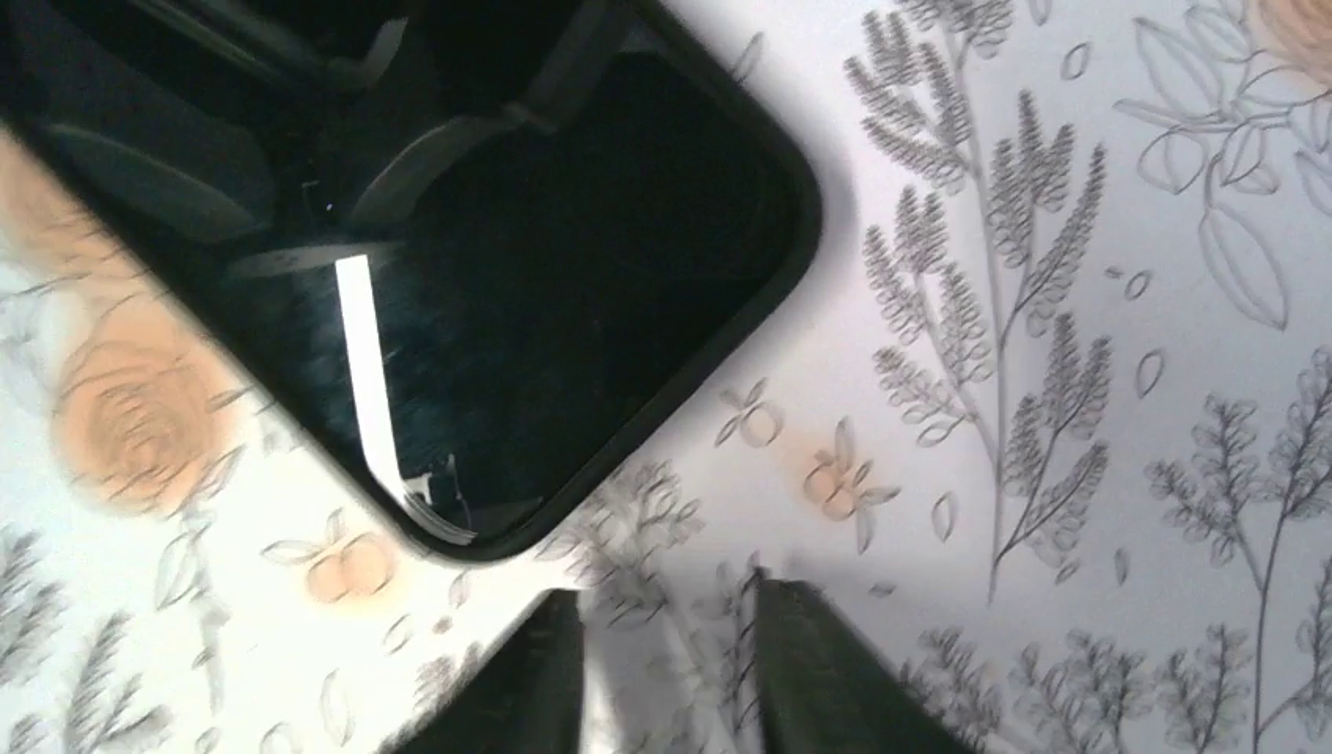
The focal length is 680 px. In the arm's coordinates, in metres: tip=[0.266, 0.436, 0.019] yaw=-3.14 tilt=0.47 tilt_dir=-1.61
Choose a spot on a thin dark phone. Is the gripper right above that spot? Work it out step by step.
Thin dark phone: at (556, 187)
Going straight down, the gripper lands at: (682, 607)
Error right in the picture ≈ -0.018 m
Error up in the picture ≈ 0.064 m
Picture right, in the arm's axes = (cos(yaw), sin(yaw)) = (cos(-3.14), sin(-3.14)) = (-1.000, -0.002)
Picture up, in the arm's axes = (-sin(yaw), cos(yaw)) = (0.002, -1.000)
Move = error right · picture right + error up · picture up = -0.018 · (-1.000, -0.002) + 0.064 · (0.002, -1.000) = (0.018, -0.064) m
Goal = tip + move = (0.266, 0.436) + (0.018, -0.064) = (0.284, 0.372) m
Distance to move = √(0.018² + (-0.064)²) = 0.066 m
Lined up (within 0.02 m)? 0.066 ≥ 0.02, so no
